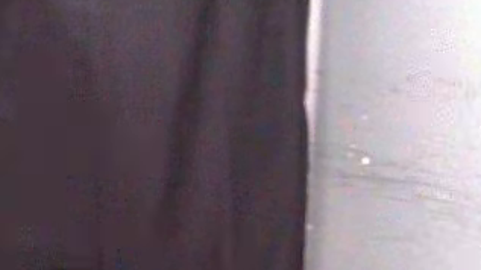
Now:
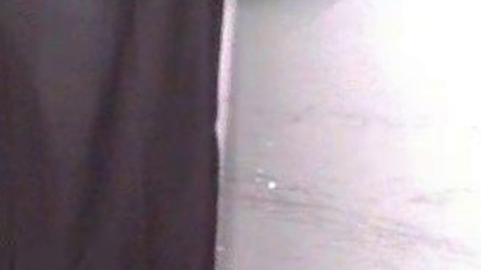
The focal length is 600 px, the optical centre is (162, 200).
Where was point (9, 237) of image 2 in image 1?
[95, 220]
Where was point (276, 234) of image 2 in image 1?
[372, 213]
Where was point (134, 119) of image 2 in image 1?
[218, 96]
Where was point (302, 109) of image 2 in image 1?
[400, 79]
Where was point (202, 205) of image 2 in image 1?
[291, 183]
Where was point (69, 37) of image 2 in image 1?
[149, 14]
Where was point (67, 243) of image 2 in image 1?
[153, 225]
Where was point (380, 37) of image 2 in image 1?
out of view
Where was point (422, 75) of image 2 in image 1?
out of view
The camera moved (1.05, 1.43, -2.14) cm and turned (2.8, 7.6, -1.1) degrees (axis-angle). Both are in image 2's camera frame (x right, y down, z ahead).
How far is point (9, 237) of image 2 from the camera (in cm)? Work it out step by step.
Same point in image 1: (95, 220)
Lens distortion: small
With the camera's turn undone = (95, 220) rotated by (-2.8, -7.6, 1.1) degrees = (12, 248)
Parallax in y = 248 - 237 = 11 px
Pixels from centre = 248 - 200 = 48 px
Depth = (focal length * move down - pixels from centre * move ahead) / parallax = (600 * 1.43 - 48 * (-2.14)) / 11 = (858 - (-102.72)) / 11 = 960.72 / 11 = 87.3 cm
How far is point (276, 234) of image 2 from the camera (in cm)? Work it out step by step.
Same point in image 1: (372, 213)
Lens distortion: small
With the camera's turn undone = (372, 213) rotated by (-2.8, -7.6, 1.1) degrees = (286, 245)
Parallax in y = 245 - 234 = 11 px
Pixels from centre = 245 - 200 = 45 px
Depth = (focal length * move down - pixels from centre * move ahead) / parallax = (600 * 1.43 - 45 * (-2.14)) / 11 = (858 - (-96.3)) / 11 = 954.3 / 11 = 86.8 cm
